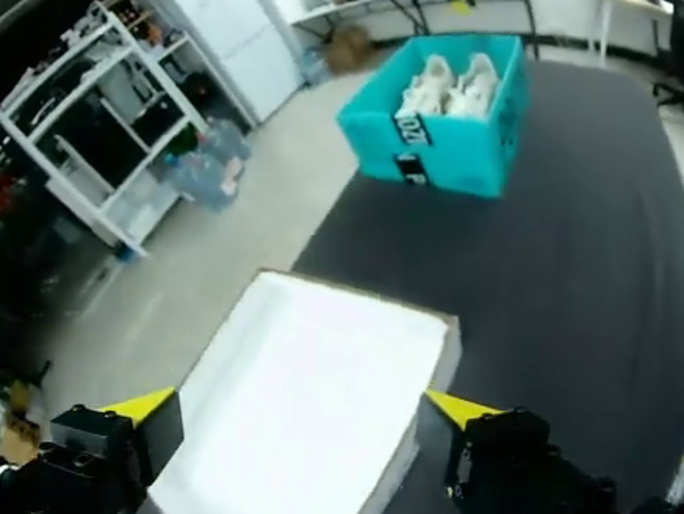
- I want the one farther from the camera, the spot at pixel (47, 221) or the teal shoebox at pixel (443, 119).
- the spot at pixel (47, 221)
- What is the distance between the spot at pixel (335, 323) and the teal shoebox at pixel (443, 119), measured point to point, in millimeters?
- around 347 millimeters
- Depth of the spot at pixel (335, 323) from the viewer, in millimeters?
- around 489 millimeters
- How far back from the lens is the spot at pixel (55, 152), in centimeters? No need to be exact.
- around 169 centimeters
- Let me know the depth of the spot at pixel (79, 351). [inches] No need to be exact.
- around 78 inches
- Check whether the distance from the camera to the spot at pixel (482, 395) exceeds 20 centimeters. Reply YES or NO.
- YES
